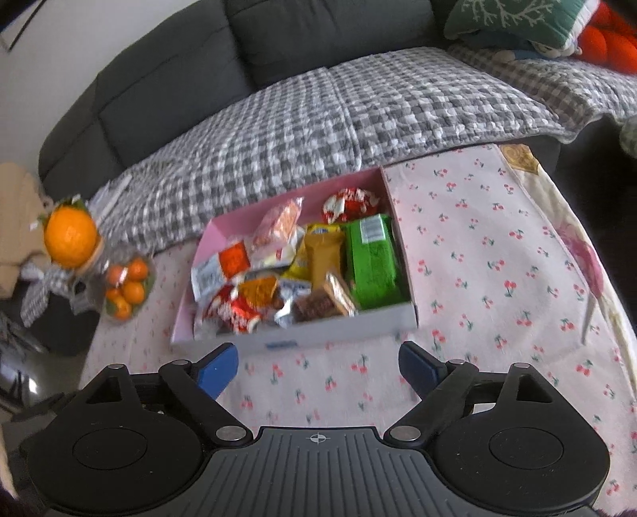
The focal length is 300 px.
How distant is the spot at x=304, y=288 from the spot at x=502, y=136? [cm] -> Around 33.6 cm.
camera to the spot at x=502, y=136 distance pls
[cm] -> Around 31.8 cm.
How much more distant than the spot at x=469, y=197 is the spot at x=146, y=154? [cm] -> Around 50.6 cm.
